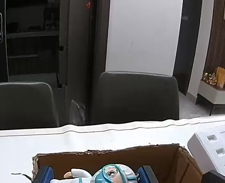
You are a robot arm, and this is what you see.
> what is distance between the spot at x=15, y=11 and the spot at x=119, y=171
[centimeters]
341.2 cm
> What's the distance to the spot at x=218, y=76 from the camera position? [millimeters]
2477 mm
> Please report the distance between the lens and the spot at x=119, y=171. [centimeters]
10.3 cm
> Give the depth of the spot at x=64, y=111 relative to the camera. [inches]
70.9 in
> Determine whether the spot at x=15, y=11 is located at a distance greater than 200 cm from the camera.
Yes
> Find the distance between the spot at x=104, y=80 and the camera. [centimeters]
80.8 cm
